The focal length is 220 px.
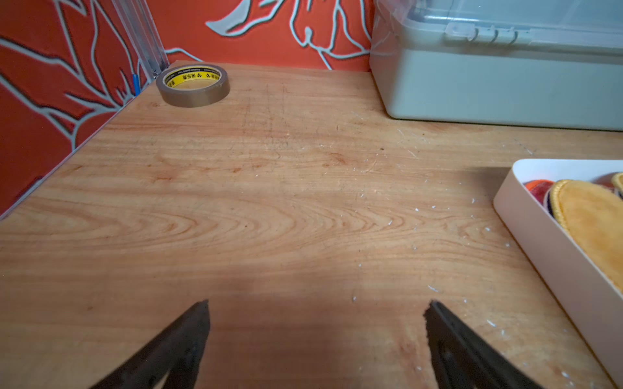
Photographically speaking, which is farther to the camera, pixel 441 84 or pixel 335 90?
pixel 335 90

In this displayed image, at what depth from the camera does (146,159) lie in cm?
23.6

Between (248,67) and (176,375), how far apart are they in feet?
1.468

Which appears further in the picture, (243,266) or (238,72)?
(238,72)

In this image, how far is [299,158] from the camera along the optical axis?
0.815 ft

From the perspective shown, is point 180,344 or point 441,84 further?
point 441,84

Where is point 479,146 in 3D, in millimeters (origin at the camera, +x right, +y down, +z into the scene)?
(210, -50, 278)

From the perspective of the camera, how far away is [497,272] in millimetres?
172

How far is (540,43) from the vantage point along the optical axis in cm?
22.1

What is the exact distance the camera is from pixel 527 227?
0.584 feet

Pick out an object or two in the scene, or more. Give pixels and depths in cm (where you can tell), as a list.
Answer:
- box wall (552, 255): 15.9 cm
- amber insole (593, 216)

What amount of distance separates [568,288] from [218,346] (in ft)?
0.778

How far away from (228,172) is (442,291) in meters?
0.215

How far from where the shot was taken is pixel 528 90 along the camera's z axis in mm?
266

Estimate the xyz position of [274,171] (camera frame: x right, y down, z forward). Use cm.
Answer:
(-4.2, -1.7, 23.3)

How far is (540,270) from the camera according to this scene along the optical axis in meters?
0.171

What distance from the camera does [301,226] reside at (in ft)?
0.625

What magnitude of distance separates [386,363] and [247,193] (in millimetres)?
165
